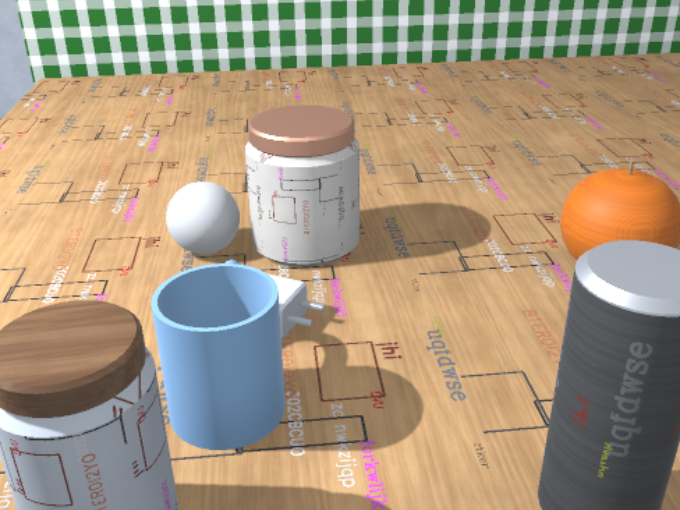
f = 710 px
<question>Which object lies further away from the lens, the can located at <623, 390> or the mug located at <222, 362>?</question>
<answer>the mug</answer>
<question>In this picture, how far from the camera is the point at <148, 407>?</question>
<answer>28.5 centimeters</answer>
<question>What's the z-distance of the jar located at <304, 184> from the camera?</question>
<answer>50.7 centimeters</answer>
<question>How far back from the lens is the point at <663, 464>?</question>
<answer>29.6 centimeters</answer>
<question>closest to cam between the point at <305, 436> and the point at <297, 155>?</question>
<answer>the point at <305, 436></answer>
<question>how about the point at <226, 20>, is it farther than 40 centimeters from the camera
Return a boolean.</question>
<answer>true</answer>
